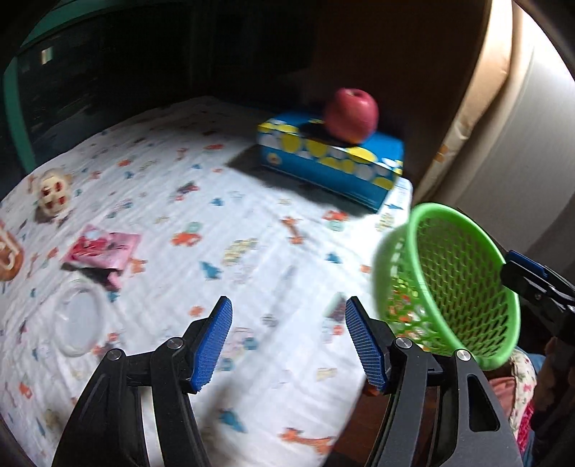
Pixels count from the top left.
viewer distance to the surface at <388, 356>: 0.069 m
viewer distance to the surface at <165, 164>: 0.358 m
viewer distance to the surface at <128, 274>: 0.220 m
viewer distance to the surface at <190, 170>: 0.353 m
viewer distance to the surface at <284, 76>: 0.499 m
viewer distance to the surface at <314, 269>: 0.259 m
